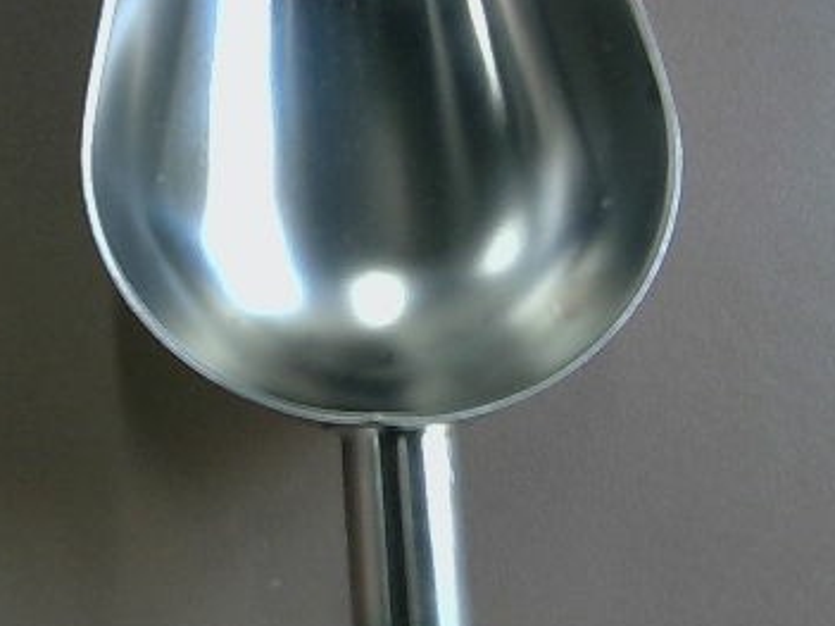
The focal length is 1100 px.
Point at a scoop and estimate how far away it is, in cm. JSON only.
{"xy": [381, 134], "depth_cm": 20.3}
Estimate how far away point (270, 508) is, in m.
0.211
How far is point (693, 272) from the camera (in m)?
0.218
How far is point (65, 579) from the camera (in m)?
0.209
